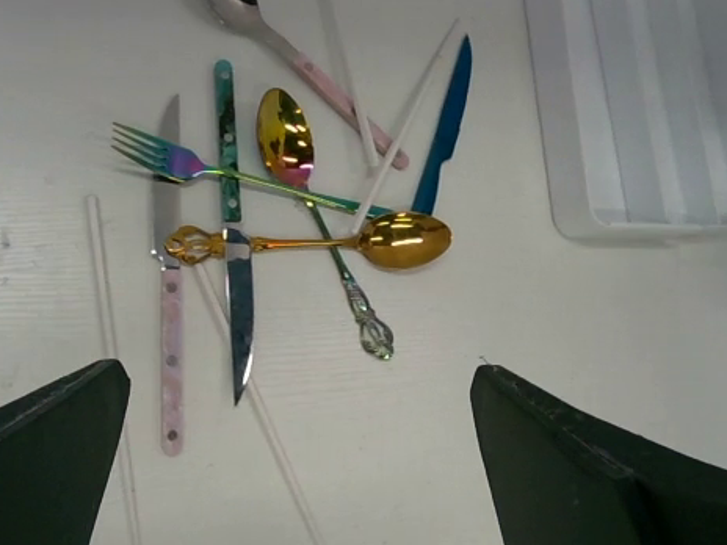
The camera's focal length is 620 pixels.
**Compared with the jaws, is the pink-handled silver spoon @ (238, 7) on the left or the right?**
The answer is left.

**Tell me which way, left or right, the TCP should go for the blue knife @ (447, 115).**
Going by the photo, right.

**In which direction and by how much should the end effector translate sideways to align with the pink-handled knife @ (168, 343)?**
About 9.2 cm to the left, I think.

**Right or left: which way to slide the gripper toward the iridescent fork @ (165, 155)?**
Looks like left.

**Please estimate how far the pink-handled knife @ (168, 343) lies ahead of the gripper tips along its pointing axis.**
I'd say 14.2 cm.

**Tell me which way, left or right, the TCP should go for the teal-handled knife @ (238, 296).**
Left.

**What's the forward offset of the iridescent fork @ (165, 155) from the fingertips along the tool axis?**
24.4 cm or so.

**How much does the wrist need to advance for the fingertips to be even with the teal-handled knife @ (238, 296)?**
The teal-handled knife @ (238, 296) is 17.9 cm ahead.

